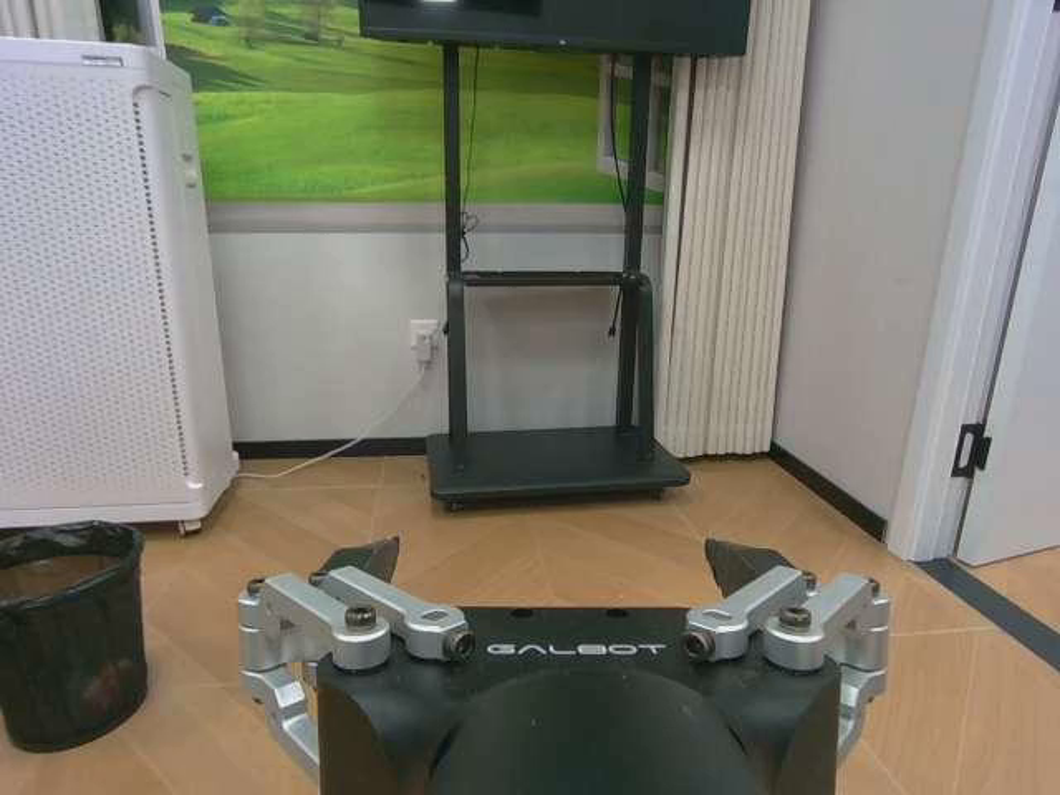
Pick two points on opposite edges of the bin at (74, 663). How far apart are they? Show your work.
True size ≈ 32.6 cm
Endpoints: (74, 525), (74, 747)
Size in the image = 747 − 525 = 222 px
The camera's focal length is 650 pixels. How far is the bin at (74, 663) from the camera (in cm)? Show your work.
Depth = focal length × true size ÷ size in the image = 650 × 32.6 ÷ 222 = 95.5 cm
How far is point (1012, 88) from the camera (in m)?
1.217
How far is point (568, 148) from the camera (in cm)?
187.8
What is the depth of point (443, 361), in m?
2.017
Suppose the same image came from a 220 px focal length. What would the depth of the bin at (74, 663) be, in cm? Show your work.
Depth = focal length × true size ÷ size in the image = 220 × 32.6 ÷ 222 = 32.3 cm
